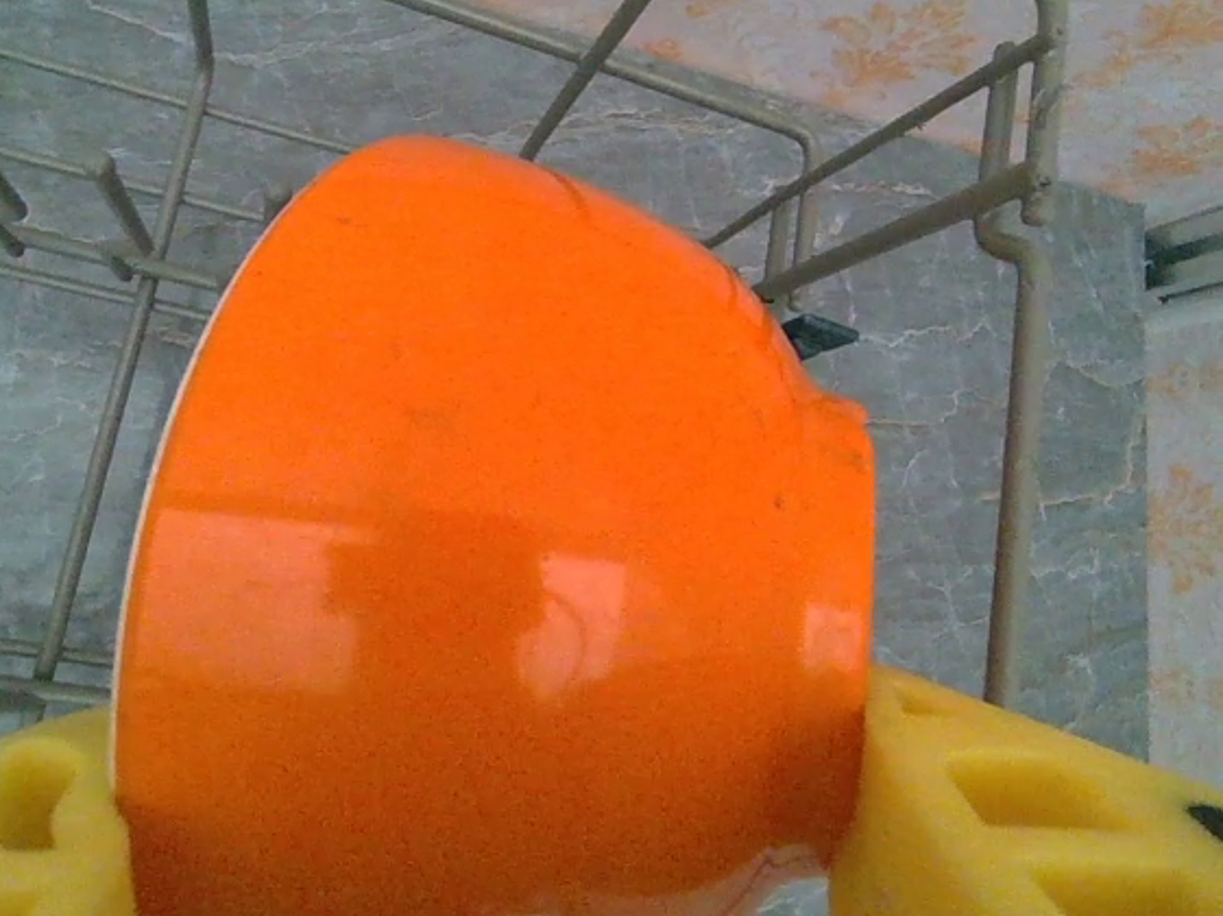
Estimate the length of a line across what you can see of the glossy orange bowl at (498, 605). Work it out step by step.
Real size ≈ 6.6 cm
Opposite edges: (142, 527), (873, 535)
Size in the image = √((873 - 142)² + (535 - 527)²) = 731 px
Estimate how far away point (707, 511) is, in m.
0.077
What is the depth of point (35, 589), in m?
0.232
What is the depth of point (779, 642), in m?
0.077
